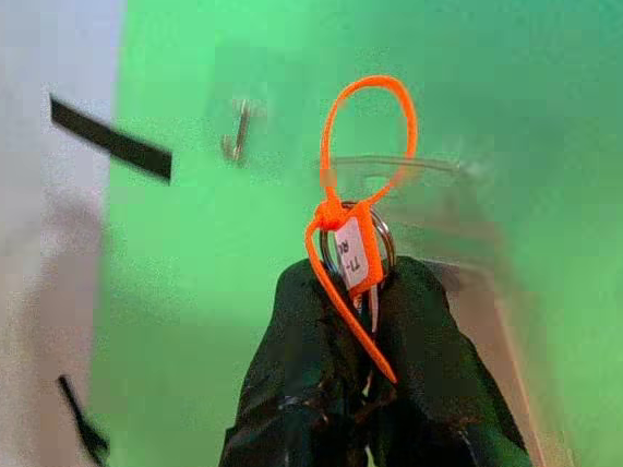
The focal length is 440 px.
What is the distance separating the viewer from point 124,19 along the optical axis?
217 mm

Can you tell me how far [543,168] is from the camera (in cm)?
13.4

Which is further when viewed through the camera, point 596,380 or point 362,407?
point 596,380

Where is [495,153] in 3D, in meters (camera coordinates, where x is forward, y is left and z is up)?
(0.139, -0.059, 0.026)

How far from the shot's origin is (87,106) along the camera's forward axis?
0.804 ft

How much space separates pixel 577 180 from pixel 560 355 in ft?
0.18

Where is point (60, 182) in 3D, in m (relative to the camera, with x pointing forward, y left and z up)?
(0.271, 0.153, 0.031)

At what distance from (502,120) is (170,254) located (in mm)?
167

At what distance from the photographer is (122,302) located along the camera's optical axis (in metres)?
0.26

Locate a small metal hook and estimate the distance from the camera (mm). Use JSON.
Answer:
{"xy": [240, 129], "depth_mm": 189}

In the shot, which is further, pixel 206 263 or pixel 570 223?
pixel 206 263

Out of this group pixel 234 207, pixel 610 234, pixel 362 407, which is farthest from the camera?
pixel 234 207

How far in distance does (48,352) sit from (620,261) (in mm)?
344

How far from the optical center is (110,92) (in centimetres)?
23.3

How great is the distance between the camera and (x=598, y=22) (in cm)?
12.1

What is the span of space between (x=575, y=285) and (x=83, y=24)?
0.26 meters

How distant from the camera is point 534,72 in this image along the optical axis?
0.428 feet

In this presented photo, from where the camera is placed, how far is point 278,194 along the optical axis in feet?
0.60
